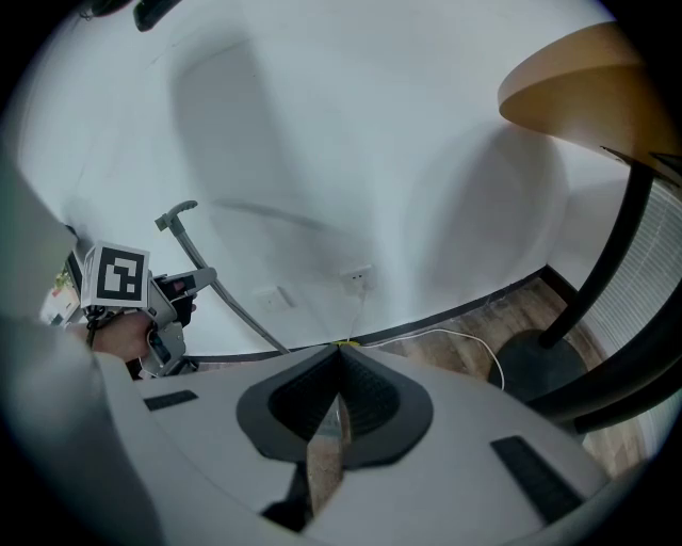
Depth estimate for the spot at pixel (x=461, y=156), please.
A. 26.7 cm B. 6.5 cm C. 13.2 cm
A

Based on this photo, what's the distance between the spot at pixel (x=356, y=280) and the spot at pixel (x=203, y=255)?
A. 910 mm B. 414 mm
B

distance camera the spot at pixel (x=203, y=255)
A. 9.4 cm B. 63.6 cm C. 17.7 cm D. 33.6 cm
D

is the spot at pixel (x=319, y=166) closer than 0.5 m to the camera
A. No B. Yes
B

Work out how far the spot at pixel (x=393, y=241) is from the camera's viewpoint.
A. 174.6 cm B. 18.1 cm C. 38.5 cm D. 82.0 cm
C

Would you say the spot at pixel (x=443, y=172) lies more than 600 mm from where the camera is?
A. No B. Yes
A

